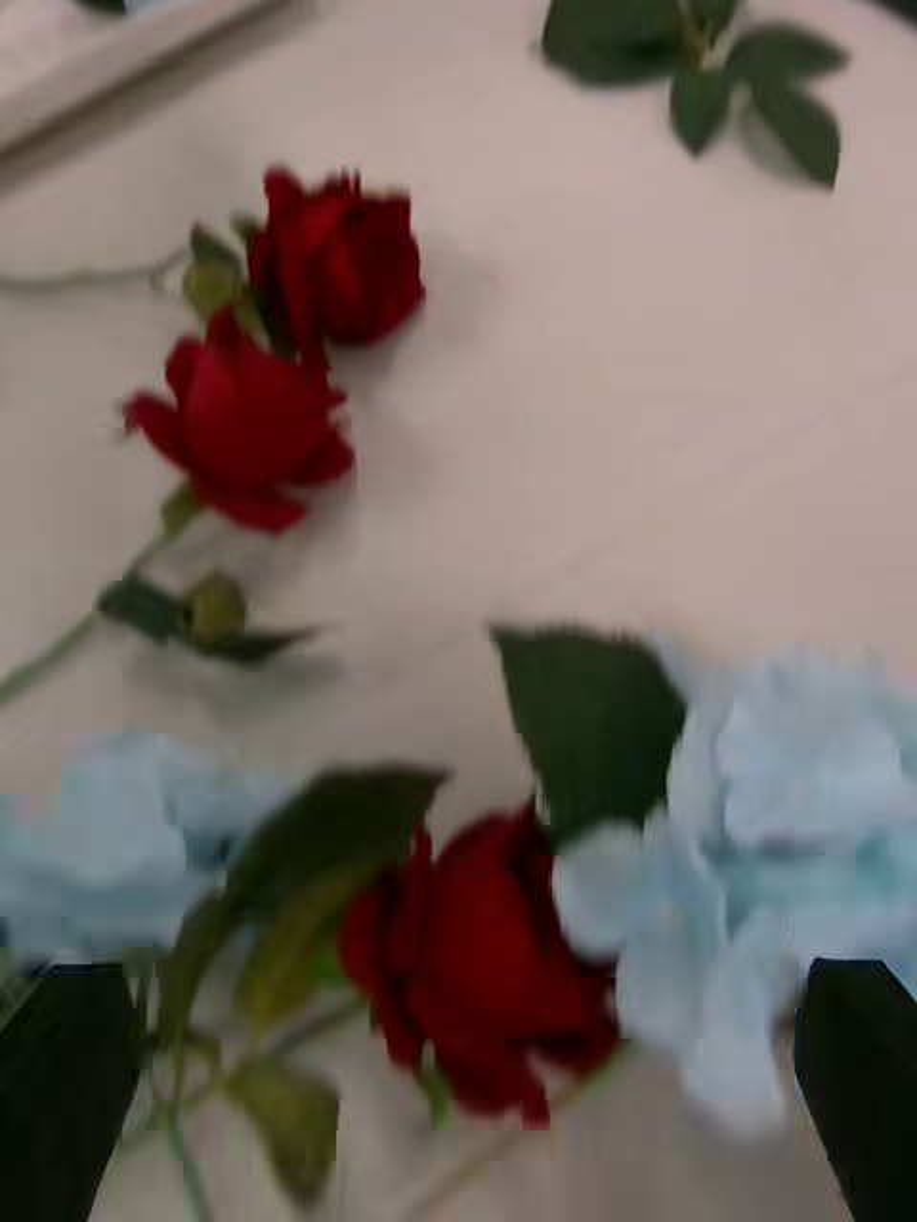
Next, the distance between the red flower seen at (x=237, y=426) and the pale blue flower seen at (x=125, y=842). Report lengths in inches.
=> about 6.8 in
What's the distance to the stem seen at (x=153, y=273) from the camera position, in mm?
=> about 427 mm
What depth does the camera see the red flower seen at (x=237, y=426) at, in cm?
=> about 29.2 cm
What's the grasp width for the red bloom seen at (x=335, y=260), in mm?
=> about 78 mm
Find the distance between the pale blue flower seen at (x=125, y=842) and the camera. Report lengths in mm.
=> about 178 mm
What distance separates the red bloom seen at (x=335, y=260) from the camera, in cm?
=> about 32.6 cm
